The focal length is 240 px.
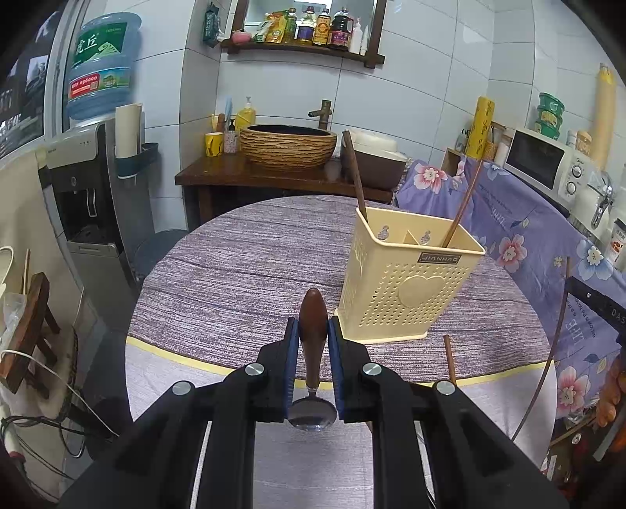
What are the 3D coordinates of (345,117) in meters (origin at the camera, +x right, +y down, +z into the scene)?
(0.161, -0.728, 1.041)

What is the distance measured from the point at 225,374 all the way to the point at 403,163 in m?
0.802

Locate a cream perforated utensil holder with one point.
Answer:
(407, 281)

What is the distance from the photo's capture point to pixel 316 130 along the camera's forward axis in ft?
3.123

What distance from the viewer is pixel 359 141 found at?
702 millimetres

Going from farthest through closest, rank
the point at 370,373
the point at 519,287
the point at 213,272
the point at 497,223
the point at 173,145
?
the point at 497,223 → the point at 173,145 → the point at 519,287 → the point at 213,272 → the point at 370,373

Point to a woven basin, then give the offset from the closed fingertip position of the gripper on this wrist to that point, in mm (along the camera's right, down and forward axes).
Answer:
(287, 146), offset (-86, -420, 598)

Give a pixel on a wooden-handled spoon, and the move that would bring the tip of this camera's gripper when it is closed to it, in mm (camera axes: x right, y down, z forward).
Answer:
(313,312), offset (0, -10, -12)

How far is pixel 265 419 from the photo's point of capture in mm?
66

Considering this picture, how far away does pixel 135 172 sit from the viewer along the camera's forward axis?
55.8cm

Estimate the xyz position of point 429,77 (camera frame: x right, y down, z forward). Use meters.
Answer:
(0.616, -0.987, 0.879)

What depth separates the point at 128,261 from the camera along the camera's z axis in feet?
2.286

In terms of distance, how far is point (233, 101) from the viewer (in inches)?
37.07

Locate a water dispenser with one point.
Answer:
(86, 188)

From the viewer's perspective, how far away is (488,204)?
84.3 cm

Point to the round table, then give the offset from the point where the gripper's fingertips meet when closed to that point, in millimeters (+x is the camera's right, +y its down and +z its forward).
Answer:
(243,257), offset (-119, -43, 266)

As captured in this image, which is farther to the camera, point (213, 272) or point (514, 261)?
point (514, 261)

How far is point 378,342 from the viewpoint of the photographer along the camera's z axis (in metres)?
0.293

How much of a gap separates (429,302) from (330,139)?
731 millimetres

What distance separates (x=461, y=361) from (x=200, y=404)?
13.46 inches

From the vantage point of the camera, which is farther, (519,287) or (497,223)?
(497,223)

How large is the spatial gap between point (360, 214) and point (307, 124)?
3.434 feet
